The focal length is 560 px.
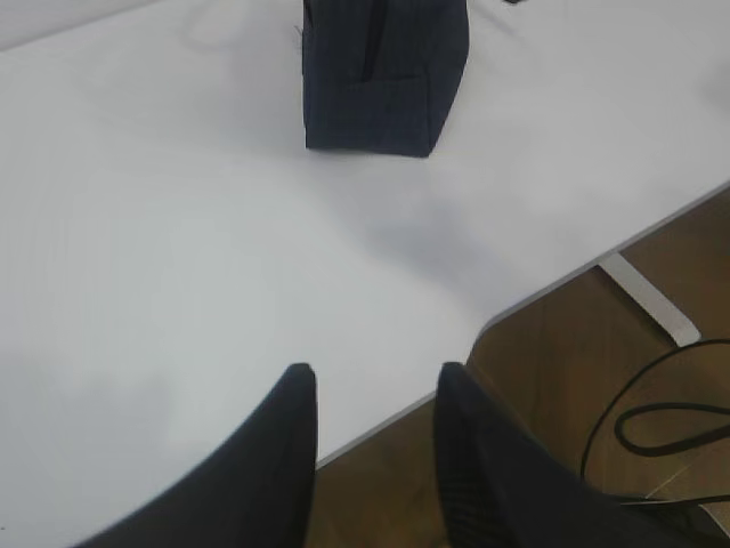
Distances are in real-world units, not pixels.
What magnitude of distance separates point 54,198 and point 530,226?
0.438 m

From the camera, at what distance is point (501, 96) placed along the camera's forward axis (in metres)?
0.589

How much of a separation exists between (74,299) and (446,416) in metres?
0.444

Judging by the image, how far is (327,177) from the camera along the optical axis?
532 mm

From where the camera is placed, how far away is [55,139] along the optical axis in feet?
1.874

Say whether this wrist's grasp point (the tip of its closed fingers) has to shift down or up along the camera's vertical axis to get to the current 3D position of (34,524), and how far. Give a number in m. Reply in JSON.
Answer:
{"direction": "down", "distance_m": 0.140}

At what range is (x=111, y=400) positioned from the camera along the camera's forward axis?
41.5cm

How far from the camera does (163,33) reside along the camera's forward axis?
667mm

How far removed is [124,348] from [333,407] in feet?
0.559

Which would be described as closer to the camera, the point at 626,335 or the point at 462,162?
the point at 462,162

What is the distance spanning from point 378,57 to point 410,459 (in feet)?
2.600

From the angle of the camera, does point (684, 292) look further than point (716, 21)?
Yes

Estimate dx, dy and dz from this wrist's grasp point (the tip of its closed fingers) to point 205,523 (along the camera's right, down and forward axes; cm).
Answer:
(-2.1, -0.4, -5.5)

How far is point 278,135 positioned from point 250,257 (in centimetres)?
14.9

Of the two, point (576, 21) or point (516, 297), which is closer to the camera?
point (516, 297)

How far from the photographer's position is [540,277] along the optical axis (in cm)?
46.3

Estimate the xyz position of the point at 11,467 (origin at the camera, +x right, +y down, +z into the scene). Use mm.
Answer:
(-243, 146, 389)

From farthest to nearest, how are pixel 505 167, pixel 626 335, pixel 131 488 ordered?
pixel 626 335 → pixel 505 167 → pixel 131 488

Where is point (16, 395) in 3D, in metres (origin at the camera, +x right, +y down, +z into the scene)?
(-0.258, 0.104, 0.419)

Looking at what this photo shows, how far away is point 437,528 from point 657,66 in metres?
0.789

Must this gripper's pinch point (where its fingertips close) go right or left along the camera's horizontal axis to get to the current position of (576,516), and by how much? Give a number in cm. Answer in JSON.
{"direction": "right", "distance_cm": 2.2}

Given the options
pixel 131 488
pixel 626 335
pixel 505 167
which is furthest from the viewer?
pixel 626 335

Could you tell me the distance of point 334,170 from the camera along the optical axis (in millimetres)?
537

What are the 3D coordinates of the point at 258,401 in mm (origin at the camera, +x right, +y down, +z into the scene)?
(-78, 107, 412)

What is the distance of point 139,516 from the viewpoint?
0.221ft

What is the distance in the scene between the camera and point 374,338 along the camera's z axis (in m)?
0.437

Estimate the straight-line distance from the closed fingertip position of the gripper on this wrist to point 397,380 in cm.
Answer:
30.3
